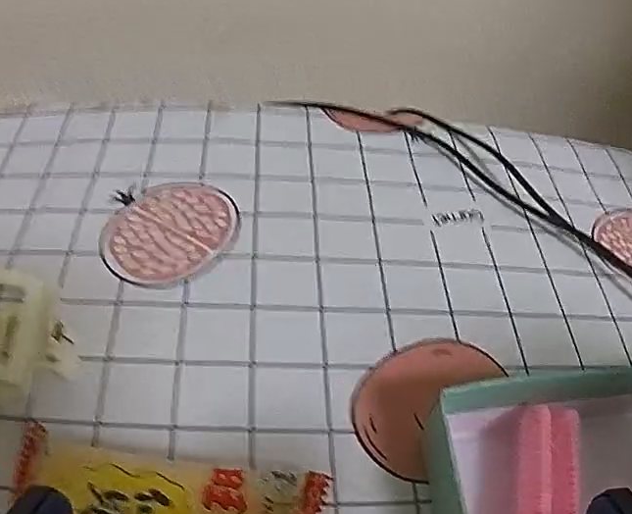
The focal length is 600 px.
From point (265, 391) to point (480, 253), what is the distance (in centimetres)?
13.0

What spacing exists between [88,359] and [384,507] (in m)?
0.127

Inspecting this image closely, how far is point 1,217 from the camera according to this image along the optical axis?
275 millimetres

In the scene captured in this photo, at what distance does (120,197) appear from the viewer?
0.291m

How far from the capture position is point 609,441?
21.2 centimetres

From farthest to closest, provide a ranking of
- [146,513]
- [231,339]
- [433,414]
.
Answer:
[231,339] > [433,414] > [146,513]

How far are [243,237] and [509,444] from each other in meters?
0.149

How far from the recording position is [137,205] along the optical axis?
0.942 ft

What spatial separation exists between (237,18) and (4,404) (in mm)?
290

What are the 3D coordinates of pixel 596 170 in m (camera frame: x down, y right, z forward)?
(-0.059, 0.178, 0.354)

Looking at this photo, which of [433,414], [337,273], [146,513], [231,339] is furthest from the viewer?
[337,273]

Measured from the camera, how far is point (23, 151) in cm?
31.2

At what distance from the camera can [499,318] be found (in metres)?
0.260

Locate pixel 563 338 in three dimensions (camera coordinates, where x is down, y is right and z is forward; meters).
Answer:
(0.036, 0.113, 0.256)

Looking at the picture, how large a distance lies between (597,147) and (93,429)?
34.8cm

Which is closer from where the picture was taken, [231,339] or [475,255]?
[231,339]

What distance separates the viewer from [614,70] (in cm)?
40.8

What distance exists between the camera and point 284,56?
1.334 ft

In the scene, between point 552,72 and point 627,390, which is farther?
point 552,72

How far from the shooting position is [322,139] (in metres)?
0.337

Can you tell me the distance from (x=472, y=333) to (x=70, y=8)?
0.336 metres

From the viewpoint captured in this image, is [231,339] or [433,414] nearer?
[433,414]

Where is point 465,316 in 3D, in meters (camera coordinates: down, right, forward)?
(0.026, 0.066, 0.259)
